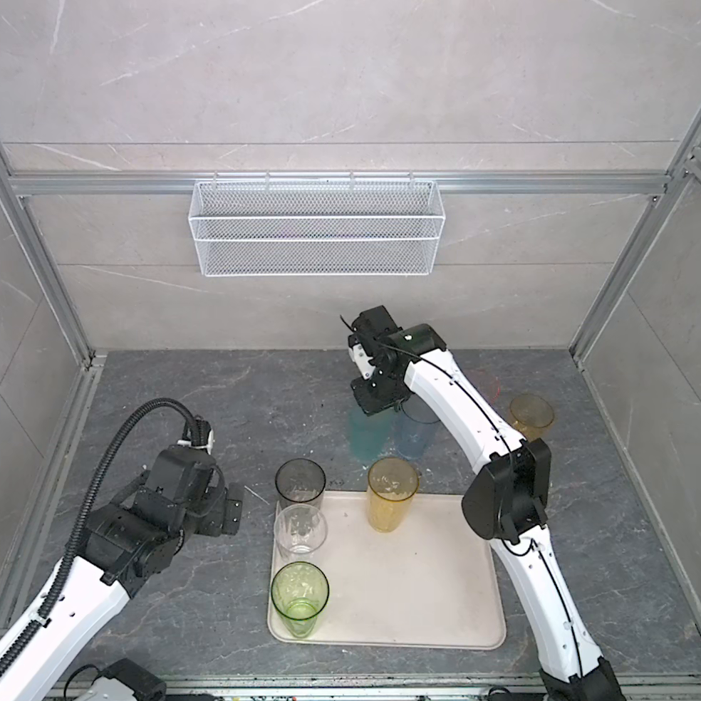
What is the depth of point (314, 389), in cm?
116.5
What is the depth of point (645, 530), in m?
0.95
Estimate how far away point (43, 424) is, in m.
1.06
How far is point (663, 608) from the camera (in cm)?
86.2
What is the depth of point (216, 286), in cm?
113.5
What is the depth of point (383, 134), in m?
0.89
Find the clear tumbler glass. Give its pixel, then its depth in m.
(301, 528), 0.870 m
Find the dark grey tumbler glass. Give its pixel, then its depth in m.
(298, 481), 0.858 m
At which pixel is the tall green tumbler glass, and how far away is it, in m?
(300, 598), 0.846 m
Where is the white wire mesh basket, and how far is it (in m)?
(303, 239), 0.958 m
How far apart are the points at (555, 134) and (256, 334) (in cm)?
71.5
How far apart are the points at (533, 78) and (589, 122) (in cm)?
13.8
